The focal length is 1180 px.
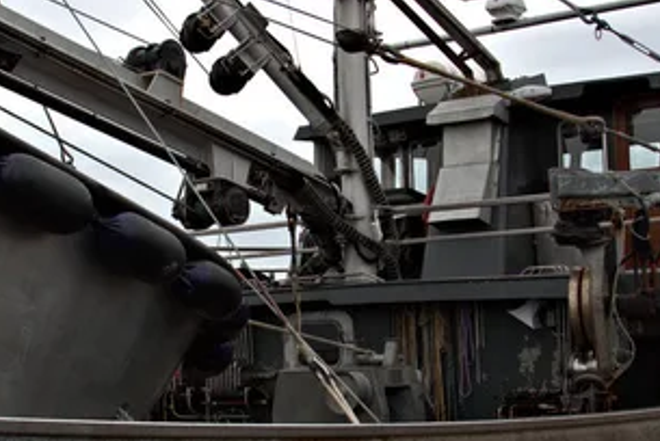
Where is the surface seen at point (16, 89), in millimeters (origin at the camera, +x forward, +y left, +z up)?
(6875, 1839, 768)

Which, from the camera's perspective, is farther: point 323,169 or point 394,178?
point 394,178

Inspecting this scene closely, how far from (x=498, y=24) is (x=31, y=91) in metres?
6.20

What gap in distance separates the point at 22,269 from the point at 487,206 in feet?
14.9

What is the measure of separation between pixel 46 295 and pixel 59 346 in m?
0.33

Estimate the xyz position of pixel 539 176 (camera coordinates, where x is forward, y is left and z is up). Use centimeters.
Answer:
(1011, -177, 37)

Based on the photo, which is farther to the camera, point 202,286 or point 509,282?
point 509,282

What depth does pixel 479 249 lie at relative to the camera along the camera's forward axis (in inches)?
362

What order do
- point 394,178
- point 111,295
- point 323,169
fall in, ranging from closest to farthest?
point 111,295 → point 323,169 → point 394,178

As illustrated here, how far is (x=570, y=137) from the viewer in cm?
1011

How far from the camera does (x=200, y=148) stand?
7939 millimetres

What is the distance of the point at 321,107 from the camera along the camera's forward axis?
8912mm

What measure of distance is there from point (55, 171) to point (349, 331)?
3682 mm

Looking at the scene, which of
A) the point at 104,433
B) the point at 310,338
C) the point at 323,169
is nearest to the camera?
the point at 104,433

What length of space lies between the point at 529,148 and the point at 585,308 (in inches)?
140

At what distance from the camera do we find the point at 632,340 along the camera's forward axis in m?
7.97

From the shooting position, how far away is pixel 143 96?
7.43 m

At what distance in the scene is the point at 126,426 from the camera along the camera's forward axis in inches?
140

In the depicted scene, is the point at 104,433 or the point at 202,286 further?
the point at 202,286

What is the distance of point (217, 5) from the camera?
8.31 m

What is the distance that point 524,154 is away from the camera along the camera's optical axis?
10096mm

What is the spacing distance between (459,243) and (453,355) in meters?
1.00

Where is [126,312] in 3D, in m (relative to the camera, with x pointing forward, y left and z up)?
(6.34, 1.10, -0.50)
